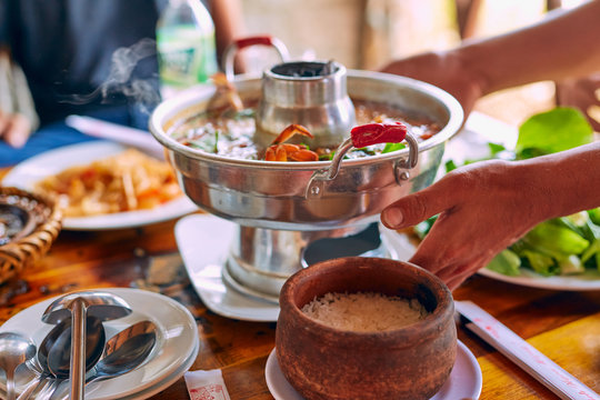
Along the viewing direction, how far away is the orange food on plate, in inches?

42

